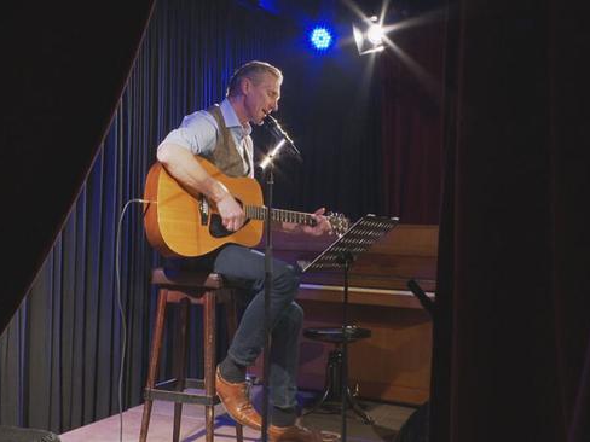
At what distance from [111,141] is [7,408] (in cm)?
146

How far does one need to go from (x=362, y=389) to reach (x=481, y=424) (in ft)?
11.2

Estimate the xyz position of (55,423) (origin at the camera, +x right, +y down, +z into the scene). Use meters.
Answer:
(-1.20, 1.01, 3.23)

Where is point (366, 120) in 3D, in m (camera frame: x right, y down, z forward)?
(0.67, -0.94, 6.14)

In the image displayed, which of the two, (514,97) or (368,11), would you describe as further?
(368,11)

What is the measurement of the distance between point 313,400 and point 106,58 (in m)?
3.23

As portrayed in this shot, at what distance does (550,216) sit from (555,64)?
170mm

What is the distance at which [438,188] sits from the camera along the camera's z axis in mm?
5860

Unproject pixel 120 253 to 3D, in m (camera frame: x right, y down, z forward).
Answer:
(-1.00, 0.18, 3.72)

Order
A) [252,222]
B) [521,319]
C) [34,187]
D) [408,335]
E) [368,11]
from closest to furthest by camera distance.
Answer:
[521,319]
[34,187]
[252,222]
[408,335]
[368,11]

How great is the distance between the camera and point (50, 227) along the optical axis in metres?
1.14

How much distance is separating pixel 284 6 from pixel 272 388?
3380 mm

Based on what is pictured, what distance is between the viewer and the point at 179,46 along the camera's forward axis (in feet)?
13.7

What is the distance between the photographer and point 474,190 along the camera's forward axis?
30.6 inches

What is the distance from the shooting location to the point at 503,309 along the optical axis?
0.77m

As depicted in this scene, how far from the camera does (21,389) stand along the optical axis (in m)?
3.07

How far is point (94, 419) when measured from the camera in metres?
3.51

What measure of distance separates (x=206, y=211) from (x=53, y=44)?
64.9 inches

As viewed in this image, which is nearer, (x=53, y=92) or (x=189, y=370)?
(x=53, y=92)

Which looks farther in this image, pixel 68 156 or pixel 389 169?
pixel 389 169

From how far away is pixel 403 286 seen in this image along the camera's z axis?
12.7ft

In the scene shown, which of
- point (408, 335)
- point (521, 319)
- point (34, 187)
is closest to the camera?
point (521, 319)

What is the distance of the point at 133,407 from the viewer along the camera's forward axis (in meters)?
3.80
